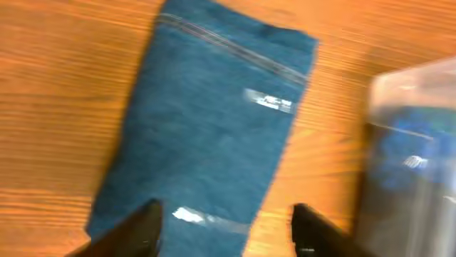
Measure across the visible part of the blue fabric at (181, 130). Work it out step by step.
True size: about 20.9 cm
Endpoints: (127, 111), (277, 164)
Apparent size = sqrt((277 - 127)^2 + (164 - 111)^2) = 159 px
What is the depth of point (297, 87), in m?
0.325
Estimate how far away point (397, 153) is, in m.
0.310
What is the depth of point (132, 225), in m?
0.068
